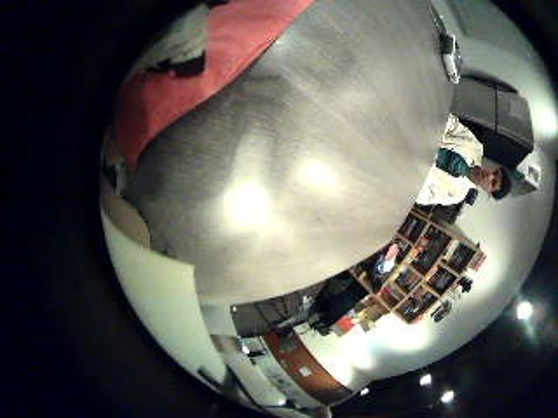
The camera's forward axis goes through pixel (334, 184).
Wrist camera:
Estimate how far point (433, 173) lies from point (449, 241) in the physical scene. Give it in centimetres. 136.5 cm
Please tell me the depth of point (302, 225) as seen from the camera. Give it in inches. 6.0 in
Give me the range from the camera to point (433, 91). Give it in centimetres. 23.6 cm
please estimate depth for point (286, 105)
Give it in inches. 3.6 in
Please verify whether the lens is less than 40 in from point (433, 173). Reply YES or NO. YES
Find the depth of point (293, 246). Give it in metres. 0.157 m
